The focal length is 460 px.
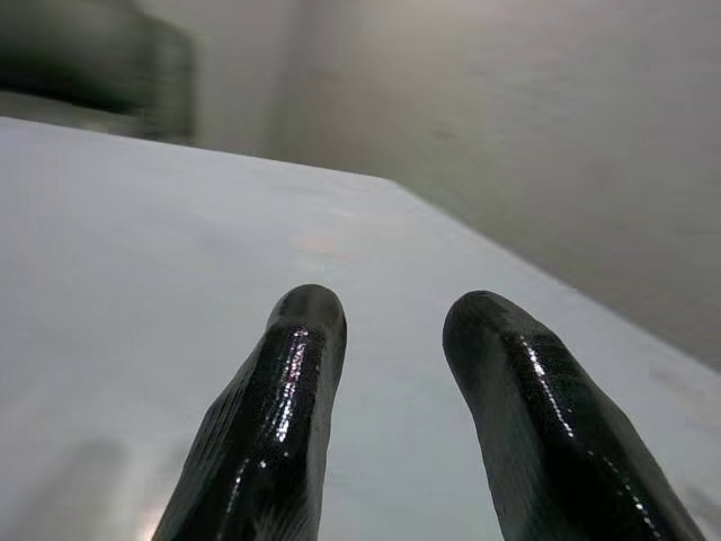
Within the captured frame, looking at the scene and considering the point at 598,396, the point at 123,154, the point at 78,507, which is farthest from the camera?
the point at 123,154

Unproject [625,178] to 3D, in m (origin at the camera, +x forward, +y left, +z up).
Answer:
(0.864, -0.491, 0.177)

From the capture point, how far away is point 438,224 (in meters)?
0.805

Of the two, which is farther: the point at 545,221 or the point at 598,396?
the point at 545,221

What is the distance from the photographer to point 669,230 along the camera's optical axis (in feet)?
2.734

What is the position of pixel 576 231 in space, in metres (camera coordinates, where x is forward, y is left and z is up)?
(0.912, -0.418, 0.081)

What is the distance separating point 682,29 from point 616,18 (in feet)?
0.369

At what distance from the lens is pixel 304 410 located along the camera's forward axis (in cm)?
6.2

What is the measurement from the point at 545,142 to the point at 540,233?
0.192 meters

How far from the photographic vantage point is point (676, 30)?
0.822 meters

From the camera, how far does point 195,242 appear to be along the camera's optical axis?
0.437 metres

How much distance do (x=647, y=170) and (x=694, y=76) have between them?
176mm

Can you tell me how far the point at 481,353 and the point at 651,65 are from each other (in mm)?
993

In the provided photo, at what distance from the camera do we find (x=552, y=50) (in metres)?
0.948

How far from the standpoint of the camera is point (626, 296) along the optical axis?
865mm

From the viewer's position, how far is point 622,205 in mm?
867

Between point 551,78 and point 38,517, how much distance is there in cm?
105.6

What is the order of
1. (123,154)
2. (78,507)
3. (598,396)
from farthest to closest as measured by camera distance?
(123,154)
(78,507)
(598,396)

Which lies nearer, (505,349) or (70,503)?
(505,349)

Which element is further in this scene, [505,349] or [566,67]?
[566,67]

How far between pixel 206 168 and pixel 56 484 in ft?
2.247

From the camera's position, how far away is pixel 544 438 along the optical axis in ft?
0.202

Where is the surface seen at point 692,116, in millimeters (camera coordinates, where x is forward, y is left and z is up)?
(817, -583, 279)
